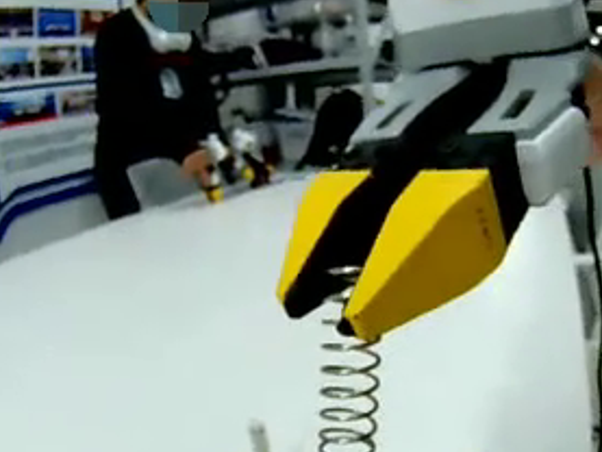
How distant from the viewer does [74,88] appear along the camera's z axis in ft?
7.438

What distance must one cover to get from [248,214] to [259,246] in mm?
305

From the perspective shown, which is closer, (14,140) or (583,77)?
(583,77)

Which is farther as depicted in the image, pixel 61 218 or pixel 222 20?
pixel 222 20

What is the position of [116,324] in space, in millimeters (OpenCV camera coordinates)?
(-258, 133, 593)

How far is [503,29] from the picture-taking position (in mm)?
151

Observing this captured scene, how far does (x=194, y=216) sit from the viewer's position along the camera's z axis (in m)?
1.242

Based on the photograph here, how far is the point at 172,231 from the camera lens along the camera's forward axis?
1.096 m

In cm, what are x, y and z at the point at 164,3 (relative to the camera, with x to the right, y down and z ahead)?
(-41.8, -66.2, 121.9)

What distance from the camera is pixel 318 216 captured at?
12.9 centimetres

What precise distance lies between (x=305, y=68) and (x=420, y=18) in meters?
2.126

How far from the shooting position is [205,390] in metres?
0.431

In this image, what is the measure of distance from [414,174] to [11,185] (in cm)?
240.6

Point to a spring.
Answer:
[348,394]

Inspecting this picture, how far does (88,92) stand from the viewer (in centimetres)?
233.9

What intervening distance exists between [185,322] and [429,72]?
1.627ft

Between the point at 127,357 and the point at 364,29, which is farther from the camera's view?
the point at 364,29

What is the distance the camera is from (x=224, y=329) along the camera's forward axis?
0.562 metres
